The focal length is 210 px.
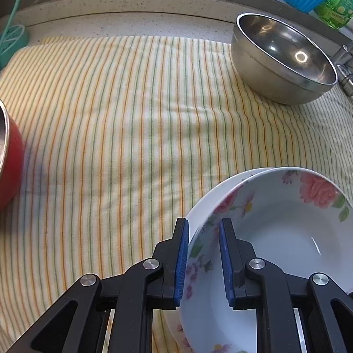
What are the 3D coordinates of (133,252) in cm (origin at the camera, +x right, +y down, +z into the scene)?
(-3.7, 6.3, 16.5)

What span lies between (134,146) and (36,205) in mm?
112

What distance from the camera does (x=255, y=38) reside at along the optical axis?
0.709ft

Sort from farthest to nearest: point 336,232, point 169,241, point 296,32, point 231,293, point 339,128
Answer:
point 339,128 → point 296,32 → point 336,232 → point 169,241 → point 231,293

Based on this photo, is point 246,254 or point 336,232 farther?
point 336,232

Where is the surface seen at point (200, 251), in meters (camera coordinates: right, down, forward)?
(0.014, 0.046, 0.121)

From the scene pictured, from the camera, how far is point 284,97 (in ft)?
0.65

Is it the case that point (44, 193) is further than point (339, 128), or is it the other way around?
point (339, 128)

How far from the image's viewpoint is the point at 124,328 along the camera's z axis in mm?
49

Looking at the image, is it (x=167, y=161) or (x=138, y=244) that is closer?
(x=138, y=244)

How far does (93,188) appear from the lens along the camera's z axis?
0.18 meters

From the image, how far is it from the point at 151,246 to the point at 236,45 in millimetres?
218

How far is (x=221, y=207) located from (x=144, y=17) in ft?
1.26

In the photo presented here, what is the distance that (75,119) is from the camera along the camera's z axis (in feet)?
0.63

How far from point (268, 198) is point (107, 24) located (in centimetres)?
39.1

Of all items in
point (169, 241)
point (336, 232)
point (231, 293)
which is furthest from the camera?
point (336, 232)

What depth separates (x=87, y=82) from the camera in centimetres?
20.6

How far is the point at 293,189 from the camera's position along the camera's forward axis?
0.15 m

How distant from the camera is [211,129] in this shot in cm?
20.5

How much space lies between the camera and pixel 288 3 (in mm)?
287

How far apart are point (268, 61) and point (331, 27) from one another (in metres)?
0.42

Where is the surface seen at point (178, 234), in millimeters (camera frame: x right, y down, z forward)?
(1, 29, 103)

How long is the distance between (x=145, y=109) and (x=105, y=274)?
16.0 centimetres
